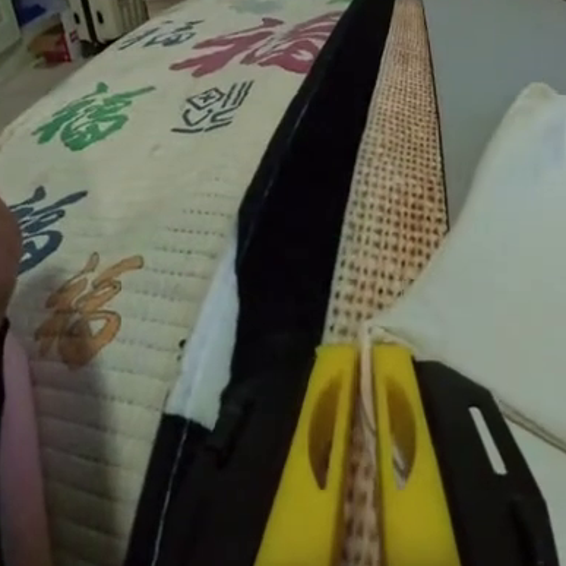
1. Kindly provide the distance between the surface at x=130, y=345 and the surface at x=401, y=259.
0.171 m or so.
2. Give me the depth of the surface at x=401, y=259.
Maybe 0.254 m.
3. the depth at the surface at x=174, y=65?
Roughly 0.503 m.
